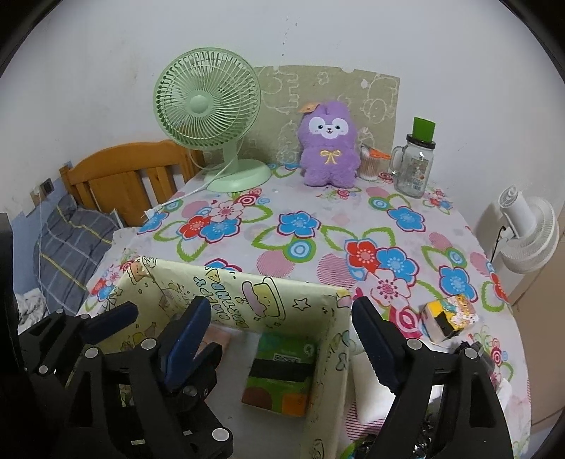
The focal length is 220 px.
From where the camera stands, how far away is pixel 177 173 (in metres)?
0.656

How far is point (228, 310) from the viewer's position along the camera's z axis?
7.38 inches

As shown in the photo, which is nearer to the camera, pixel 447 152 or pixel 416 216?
pixel 416 216

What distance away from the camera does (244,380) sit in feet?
0.571

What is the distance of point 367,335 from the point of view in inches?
3.03

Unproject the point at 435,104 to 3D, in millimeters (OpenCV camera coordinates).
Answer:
(416, -369, 384)

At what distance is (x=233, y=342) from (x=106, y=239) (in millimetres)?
814

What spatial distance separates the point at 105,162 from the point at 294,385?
956 millimetres

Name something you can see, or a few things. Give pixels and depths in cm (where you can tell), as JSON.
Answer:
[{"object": "white fan", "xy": [529, 229]}, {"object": "small yellow pack", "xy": [448, 317], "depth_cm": 18.6}, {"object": "flowered tablecloth", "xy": [300, 225], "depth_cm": 36.5}, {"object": "green tissue pack", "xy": [279, 374], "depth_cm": 15.7}, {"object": "glass jar", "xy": [413, 165]}, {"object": "green fan", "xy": [208, 106], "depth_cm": 31.1}]

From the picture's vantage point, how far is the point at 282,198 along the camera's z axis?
17.20 inches

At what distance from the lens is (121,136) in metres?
0.570

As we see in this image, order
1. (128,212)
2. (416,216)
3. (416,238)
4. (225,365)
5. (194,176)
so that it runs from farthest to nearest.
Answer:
(128,212) → (194,176) → (416,216) → (416,238) → (225,365)

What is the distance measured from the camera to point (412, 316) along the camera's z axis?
0.221 metres

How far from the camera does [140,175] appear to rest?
0.669m

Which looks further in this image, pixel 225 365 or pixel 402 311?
pixel 402 311

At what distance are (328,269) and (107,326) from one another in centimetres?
26.0

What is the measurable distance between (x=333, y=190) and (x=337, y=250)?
197mm

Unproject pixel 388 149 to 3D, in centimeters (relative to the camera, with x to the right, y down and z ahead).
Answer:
(29.9, -25.6, 50.8)
